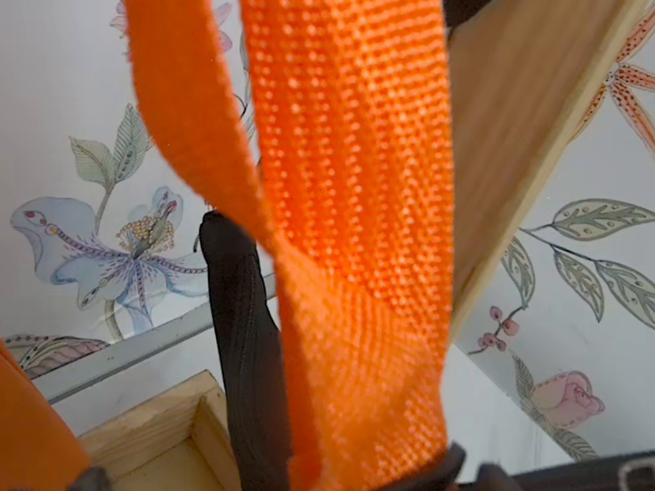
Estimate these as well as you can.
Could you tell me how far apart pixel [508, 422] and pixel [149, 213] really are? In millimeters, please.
Around 358mm, point to point.

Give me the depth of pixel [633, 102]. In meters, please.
Close to 0.494m.

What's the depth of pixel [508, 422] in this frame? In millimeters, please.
Estimated at 567mm.

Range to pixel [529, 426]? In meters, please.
I'd say 0.572m.

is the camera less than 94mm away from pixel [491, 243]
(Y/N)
N

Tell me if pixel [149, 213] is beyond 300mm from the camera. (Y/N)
Y

